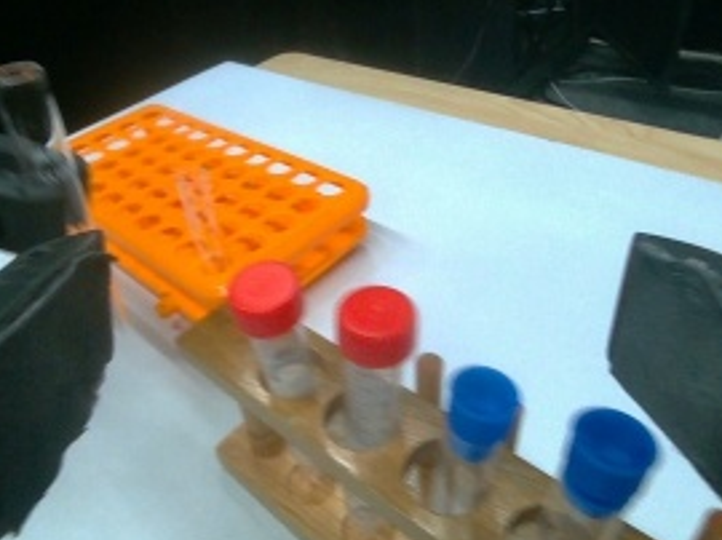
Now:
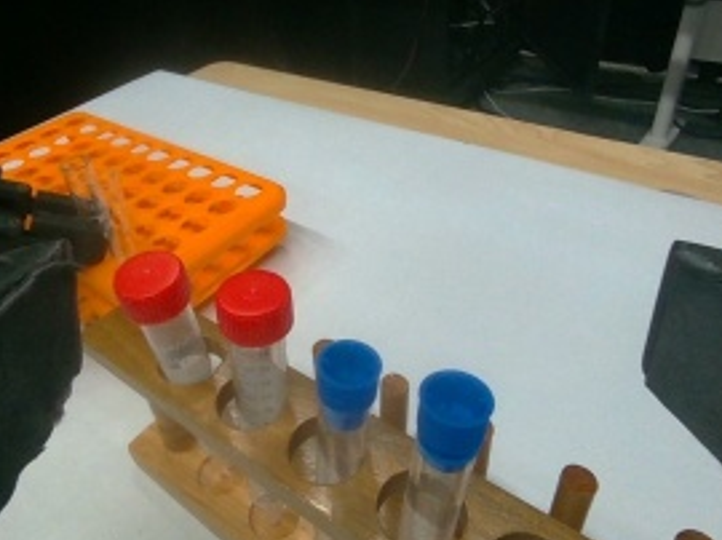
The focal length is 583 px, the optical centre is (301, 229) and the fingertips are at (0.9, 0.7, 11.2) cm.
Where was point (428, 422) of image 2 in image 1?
[579, 463]
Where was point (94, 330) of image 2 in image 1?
[192, 334]
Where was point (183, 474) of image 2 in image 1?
[271, 480]
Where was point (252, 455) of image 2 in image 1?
[363, 477]
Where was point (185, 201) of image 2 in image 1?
[266, 199]
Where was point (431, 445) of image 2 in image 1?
[581, 487]
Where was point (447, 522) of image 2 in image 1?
out of view
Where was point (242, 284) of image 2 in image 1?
[365, 302]
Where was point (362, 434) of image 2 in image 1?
[487, 465]
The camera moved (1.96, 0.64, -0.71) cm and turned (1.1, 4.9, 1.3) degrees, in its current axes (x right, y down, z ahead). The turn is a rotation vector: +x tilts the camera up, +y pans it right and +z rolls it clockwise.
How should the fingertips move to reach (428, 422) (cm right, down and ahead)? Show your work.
In image 1: (579, 463)
Lens distortion: small
Corrected for the turn = (579, 463) rotated by (-1.1, -4.9, -1.3) degrees = (527, 462)
Disparity in x = 527 − 428 = 99 px
Pixels from centre = 527 − 301 = 226 px
Depth = (focal length × move right − pixels from centre × move ahead) ÷ disparity = (583 × 1.96 − 226 × (-0.71)) ÷ 99 = (1142.68 − (-160.46)) ÷ 99 = 1303.14 ÷ 99 = 13.2 cm
Right of the camera = (x − centre x) × depth ÷ focal length = (428 − 301) × 13.2 ÷ 583 = 2.9 cm
Down from the camera = (y − centre y) × depth ÷ focal length = (422 − 229) × 13.2 ÷ 583 = 4.4 cm
From the fingertips = (right, down, depth) − fingertips = (2.9, 4.4, 13.2) − (0.9, 0.7, 11.2) = (2.0, 3.7, 2.0) cm
Between the fingers? no
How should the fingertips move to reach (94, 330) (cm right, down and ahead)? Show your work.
In image 1: (192, 334)
Lens distortion: small
Corrected for the turn = (192, 334) rotated by (-1.1, -4.9, -1.3) degrees = (142, 351)
Disparity in x = 142 − 94 = 48 px
Pixels from centre = 142 − 301 = -159 px
Depth = (focal length × move right − pixels from centre × move ahead) ÷ disparity = (583 × 1.96 − (-159) × (-0.71)) ÷ 48 = (1142.68 − 112.89) ÷ 48 = 1029.79 ÷ 48 = 21.5 cm
Right of the camera = (x − centre x) × depth ÷ focal length = (94 − 301) × 21.5 ÷ 583 = -7.6 cm
Down from the camera = (y − centre y) × depth ÷ focal length = (330 − 229) × 21.5 ÷ 583 = 3.7 cm
From the fingertips = (right, down, depth) − fingertips = (-7.6, 3.7, 21.5) − (0.9, 0.7, 11.2) = (-8.5, 3.0, 10.3) cm
Between the fingers? no
